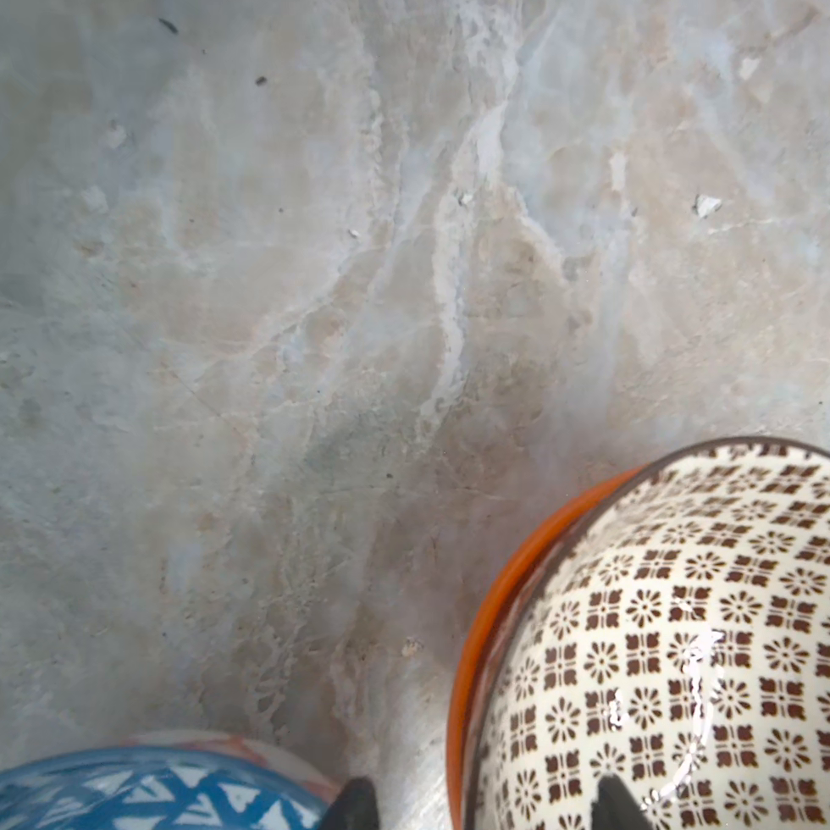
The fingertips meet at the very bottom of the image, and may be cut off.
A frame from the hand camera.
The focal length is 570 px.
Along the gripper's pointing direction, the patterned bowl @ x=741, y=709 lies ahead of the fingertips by 5 centimetres.
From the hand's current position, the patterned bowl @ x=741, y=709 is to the right.
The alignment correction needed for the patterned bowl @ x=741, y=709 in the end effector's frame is 7 centimetres right and 3 centimetres down.
